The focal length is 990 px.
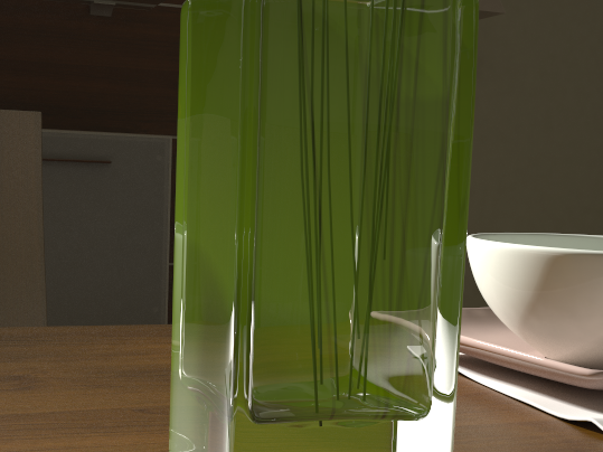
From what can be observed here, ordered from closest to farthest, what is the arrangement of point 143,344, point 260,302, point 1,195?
point 260,302 → point 143,344 → point 1,195

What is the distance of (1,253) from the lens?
130 centimetres

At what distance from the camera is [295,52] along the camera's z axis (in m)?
0.42

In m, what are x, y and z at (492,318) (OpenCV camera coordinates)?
(0.18, 0.09, 0.94)

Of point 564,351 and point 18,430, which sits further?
point 564,351

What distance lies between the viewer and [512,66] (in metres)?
3.66

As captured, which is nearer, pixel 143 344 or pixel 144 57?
pixel 143 344

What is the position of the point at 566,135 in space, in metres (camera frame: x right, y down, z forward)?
(0.99, -0.34, 3.77)

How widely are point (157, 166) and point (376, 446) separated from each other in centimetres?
243

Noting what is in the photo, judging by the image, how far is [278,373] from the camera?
425 millimetres

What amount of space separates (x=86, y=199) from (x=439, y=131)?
7.85 ft

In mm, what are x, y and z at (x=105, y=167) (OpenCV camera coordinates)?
(-543, -162, 2762)

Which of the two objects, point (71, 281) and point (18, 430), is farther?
point (71, 281)

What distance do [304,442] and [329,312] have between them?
0.19 ft

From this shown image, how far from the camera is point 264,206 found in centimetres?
42

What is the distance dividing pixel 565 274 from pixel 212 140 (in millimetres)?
376

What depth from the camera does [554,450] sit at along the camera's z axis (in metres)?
0.59

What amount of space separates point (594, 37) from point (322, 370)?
3.60 metres

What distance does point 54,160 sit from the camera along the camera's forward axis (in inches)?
106

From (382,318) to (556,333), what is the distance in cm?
37

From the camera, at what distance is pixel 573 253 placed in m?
0.73

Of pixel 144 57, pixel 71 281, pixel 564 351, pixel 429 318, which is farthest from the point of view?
pixel 144 57

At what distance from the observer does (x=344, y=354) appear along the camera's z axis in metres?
0.44
